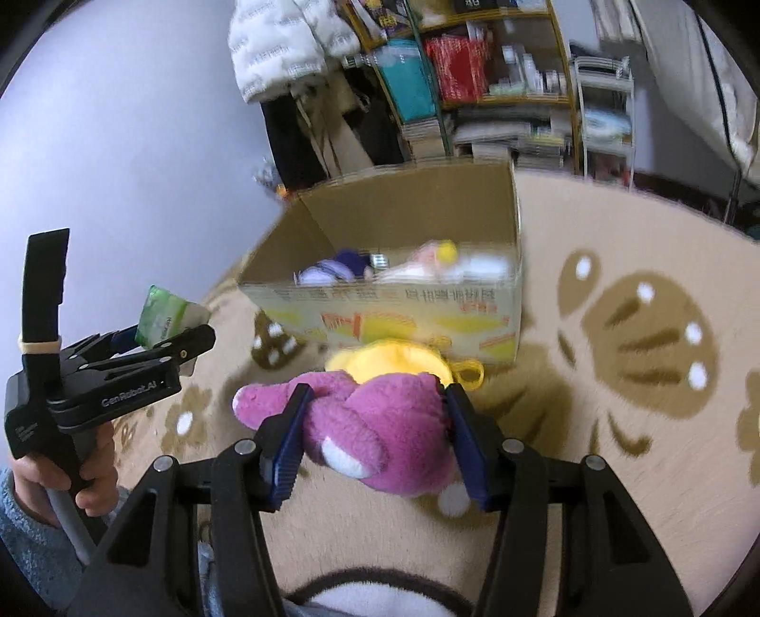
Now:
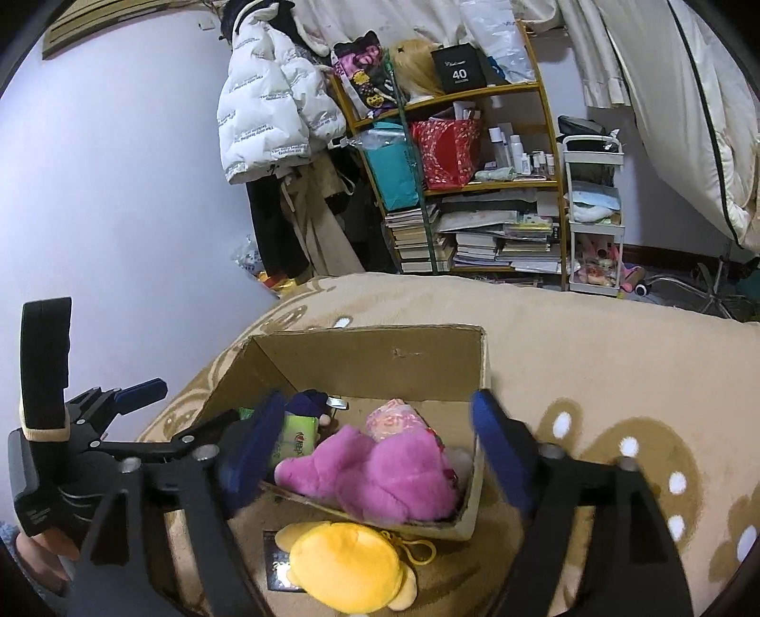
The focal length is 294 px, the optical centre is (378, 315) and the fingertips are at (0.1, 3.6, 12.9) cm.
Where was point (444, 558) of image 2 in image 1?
[492, 381]
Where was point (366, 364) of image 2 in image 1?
[404, 207]
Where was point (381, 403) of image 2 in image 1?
[420, 245]
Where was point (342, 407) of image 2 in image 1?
[383, 265]
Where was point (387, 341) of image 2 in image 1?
[427, 180]
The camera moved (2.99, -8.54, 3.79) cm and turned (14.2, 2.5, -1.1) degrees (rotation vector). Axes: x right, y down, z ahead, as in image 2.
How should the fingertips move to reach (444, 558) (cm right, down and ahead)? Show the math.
In image 1: (492, 381)
Lens distortion: too large to triangulate
Estimated depth ≈ 17.1 cm
Right of the camera ≈ 5.3 cm
Down from the camera ≈ 19.5 cm
Offset = (right, down, depth) − fingertips = (5.3, 19.5, 17.1) − (0.1, 3.6, 12.9) = (5.2, 15.9, 4.2) cm
Would closing now pinch that exact spot? no
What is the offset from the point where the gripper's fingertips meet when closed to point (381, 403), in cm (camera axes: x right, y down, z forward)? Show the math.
In image 1: (420, 245)
Lens distortion: small
With the camera's turn undone = (420, 245) rotated by (-14.2, -2.5, 1.1) degrees = (407, 320)
Parallax in y = 320 − 403 = -83 px
Pixels from centre = 320 − 315 = 5 px
Depth = (focal length × move down − pixels from centre × move ahead) ÷ parallax = (294 × (-8.54) − 5 × 3.79) ÷ (-83) = (-2510.76 − 18.95) ÷ (-83) = -2529.71 ÷ (-83) = 30.5 cm
Right of the camera ≈ 0.2 cm
Down from the camera ≈ 9.4 cm
Offset = (right, down, depth) − fingertips = (0.2, 9.4, 30.5) − (0.1, 3.6, 12.9) = (0.1, 5.8, 17.6) cm
Would closing now pinch that exact spot? no
